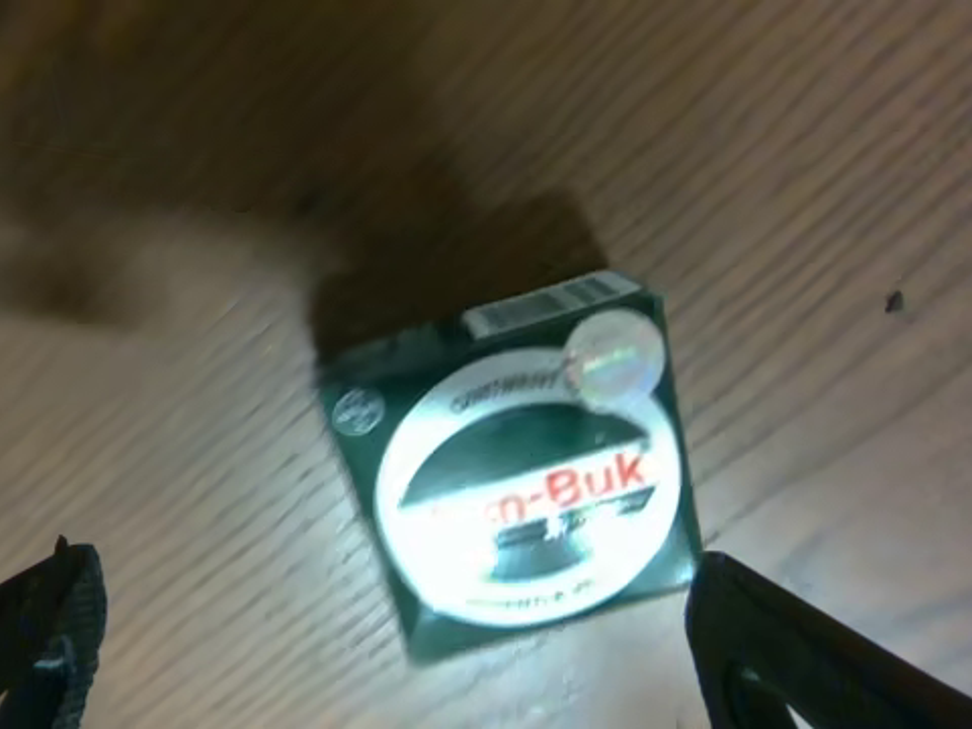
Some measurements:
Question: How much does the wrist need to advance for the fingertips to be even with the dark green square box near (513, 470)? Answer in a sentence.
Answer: The forward distance from the fingertips along the gripper's axis to the dark green square box near (513, 470) is 2.6 cm.

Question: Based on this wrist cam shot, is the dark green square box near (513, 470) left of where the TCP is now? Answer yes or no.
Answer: no

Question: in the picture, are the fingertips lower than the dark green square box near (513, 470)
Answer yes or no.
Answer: Yes.

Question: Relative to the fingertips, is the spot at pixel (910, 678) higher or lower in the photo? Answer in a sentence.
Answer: The spot at pixel (910, 678) is lower in the photo.

